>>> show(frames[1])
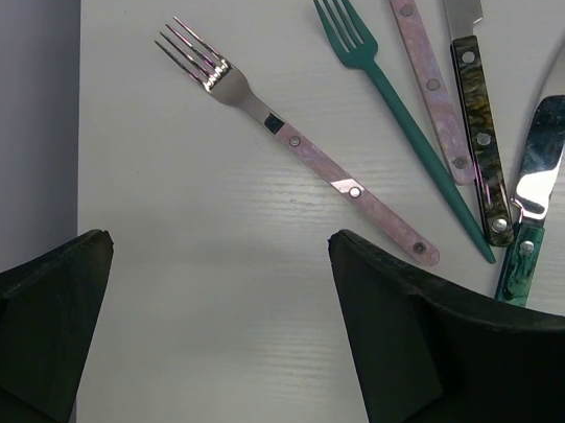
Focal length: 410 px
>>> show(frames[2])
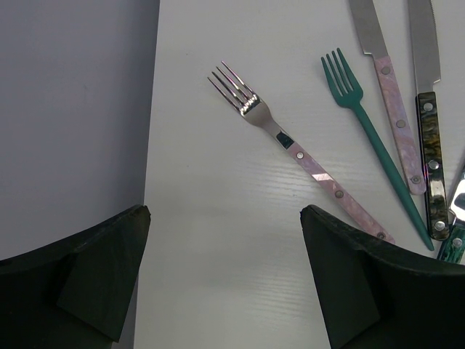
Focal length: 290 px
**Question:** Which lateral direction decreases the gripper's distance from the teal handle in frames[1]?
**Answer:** right

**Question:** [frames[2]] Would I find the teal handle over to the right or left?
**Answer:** right

